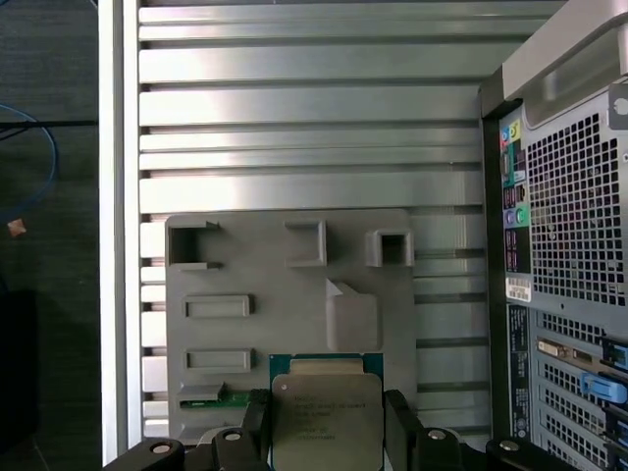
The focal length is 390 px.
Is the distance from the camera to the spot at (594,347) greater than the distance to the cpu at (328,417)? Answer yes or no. yes
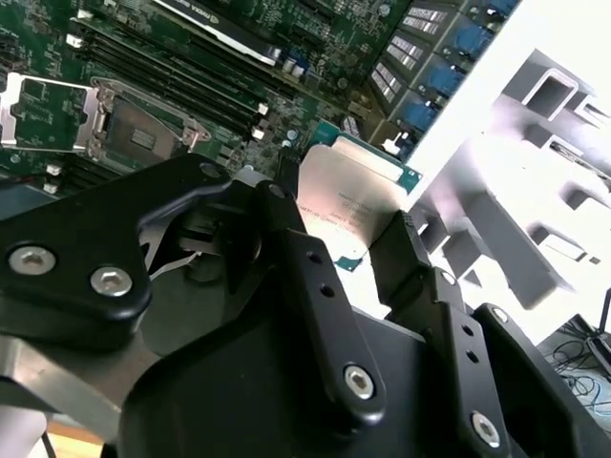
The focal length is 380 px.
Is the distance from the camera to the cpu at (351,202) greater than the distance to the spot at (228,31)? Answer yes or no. no
